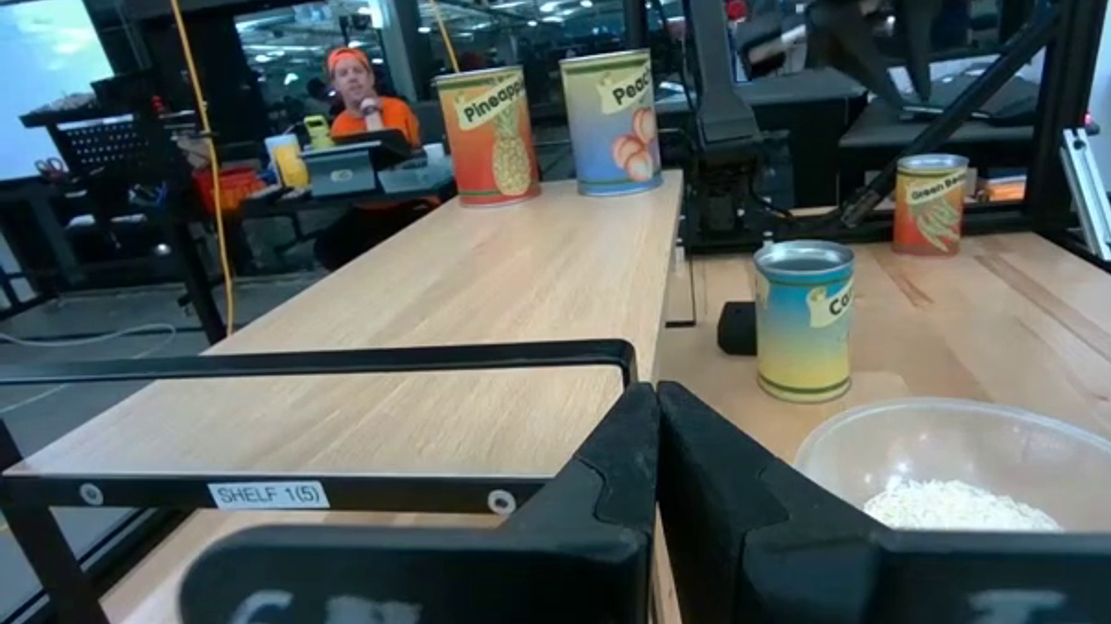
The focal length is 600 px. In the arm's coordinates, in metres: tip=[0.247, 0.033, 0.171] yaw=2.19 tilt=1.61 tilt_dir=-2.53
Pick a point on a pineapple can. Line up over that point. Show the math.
Pineapple can: pixel (492, 133)
Where the gripper would land: (663, 559)
Gap right in the picture ≈ -0.084 m
Gap up in the picture ≈ 0.367 m
Picture right, in the arm's axes = (cos(yaw), sin(yaw)) = (cos(2.19), sin(2.19)) = (-0.580, 0.814)
Picture up, in the arm's axes = (-sin(yaw), cos(yaw)) = (-0.814, -0.580)
Move = gap right * picture right + gap up * picture up = -0.084 * (-0.580, 0.814) + 0.367 * (-0.814, -0.580) = (-0.250, -0.281) m
Goal = tip + move = (0.247, 0.033) + (-0.250, -0.281) = (-0.003, -0.248) m
Distance to move = sqrt((-0.250)^2 + (-0.281)^2) = 0.376 m
Lined up before the move (within 0.02 m)? 0.376 >= 0.02, so no
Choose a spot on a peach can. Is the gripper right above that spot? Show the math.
Peach can: pixel (612, 122)
Where the gripper would land: (663, 559)
Gap right in the picture ≈ 0.005 m (as if seen from straight overhead; perspective puts the point's pixel left of the landing spot)
Gap up in the picture ≈ 0.349 m
Picture right, in the arm's axes = (cos(yaw), sin(yaw)) = (cos(2.19), sin(2.19)) = (-0.580, 0.814)
Picture up, in the arm's axes = (-sin(yaw), cos(yaw)) = (-0.814, -0.580)
Move = gap right * picture right + gap up * picture up = 0.005 * (-0.580, 0.814) + 0.349 * (-0.814, -0.580) = (-0.287, -0.198) m
Goal = tip + move = (0.247, 0.033) + (-0.287, -0.198) = (-0.040, -0.165) m
Distance to move = sqrt((-0.287)^2 + (-0.198)^2) = 0.349 m
Lined up (within 0.02 m)? 0.349 >= 0.02, so no
